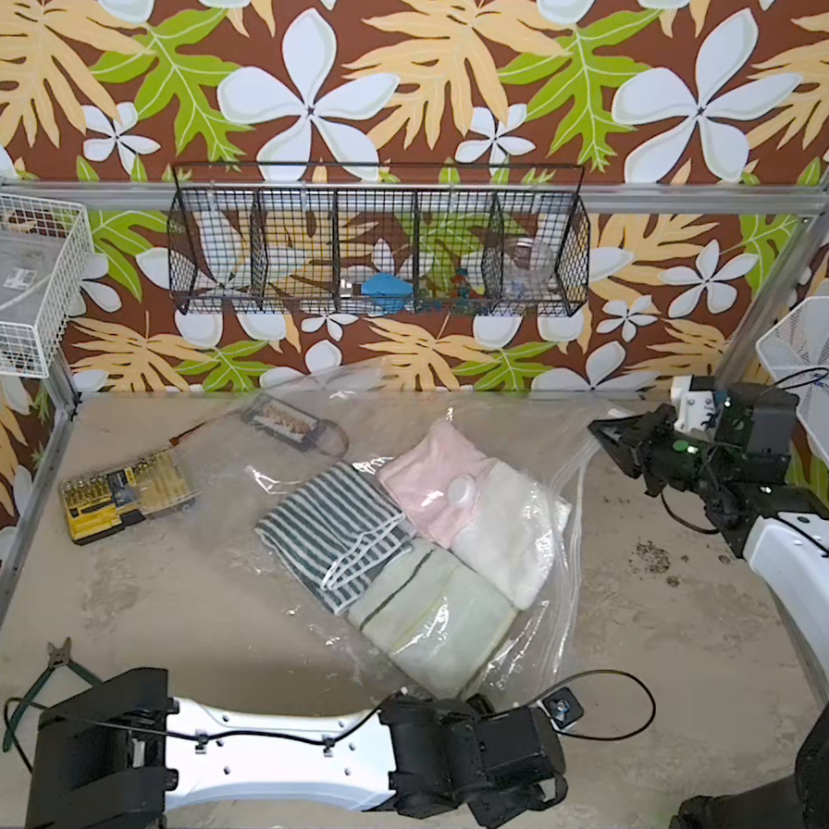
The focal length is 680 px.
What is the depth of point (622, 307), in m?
1.12
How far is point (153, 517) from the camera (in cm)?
104.4
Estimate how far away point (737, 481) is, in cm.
66.5
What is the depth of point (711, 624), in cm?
95.8
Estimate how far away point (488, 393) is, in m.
1.28
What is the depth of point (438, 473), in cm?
108.3
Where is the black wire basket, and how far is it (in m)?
(269, 240), 0.994 m
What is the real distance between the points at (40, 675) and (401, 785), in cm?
60.3
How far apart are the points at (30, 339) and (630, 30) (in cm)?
79.4
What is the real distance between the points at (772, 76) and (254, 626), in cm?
98.2
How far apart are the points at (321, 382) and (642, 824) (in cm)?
83.6
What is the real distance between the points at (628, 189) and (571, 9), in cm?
25.8
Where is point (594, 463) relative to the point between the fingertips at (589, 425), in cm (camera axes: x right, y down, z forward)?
-0.1, 4.8, -1.9
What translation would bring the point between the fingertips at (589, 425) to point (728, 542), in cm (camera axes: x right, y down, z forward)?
6.5, 12.3, -19.6
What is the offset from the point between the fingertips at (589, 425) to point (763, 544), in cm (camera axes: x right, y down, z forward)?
6.8, 11.9, -24.6
